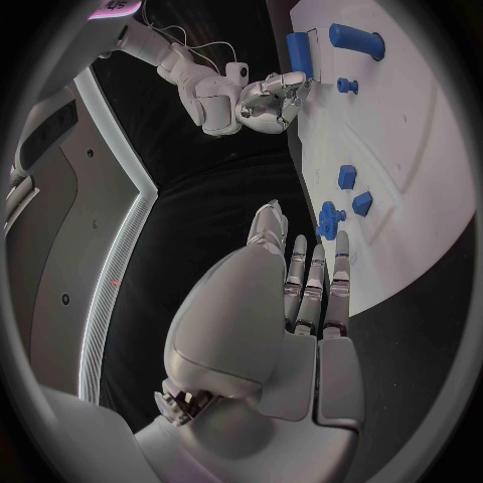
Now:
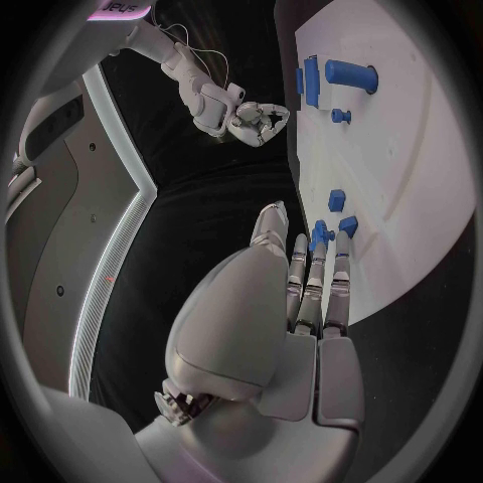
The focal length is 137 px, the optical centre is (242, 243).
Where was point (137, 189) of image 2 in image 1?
[137, 191]
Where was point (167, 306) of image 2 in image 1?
[173, 306]
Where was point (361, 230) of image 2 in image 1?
[377, 206]
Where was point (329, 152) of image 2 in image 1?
[335, 128]
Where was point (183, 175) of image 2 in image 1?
[183, 173]
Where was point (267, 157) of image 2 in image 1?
[267, 148]
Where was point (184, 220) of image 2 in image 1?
[186, 218]
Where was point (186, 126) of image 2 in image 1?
[183, 123]
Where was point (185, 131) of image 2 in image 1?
[182, 130]
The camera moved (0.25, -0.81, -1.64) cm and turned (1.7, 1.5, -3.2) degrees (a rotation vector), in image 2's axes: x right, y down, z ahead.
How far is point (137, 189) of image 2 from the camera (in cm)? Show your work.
Match in image 1: (137, 191)
Lens distortion: too large to triangulate
Estimated depth ≈ 123.7 cm
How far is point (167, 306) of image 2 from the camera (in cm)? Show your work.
Match in image 1: (173, 306)
Lens distortion: too large to triangulate
Estimated depth ≈ 72.9 cm
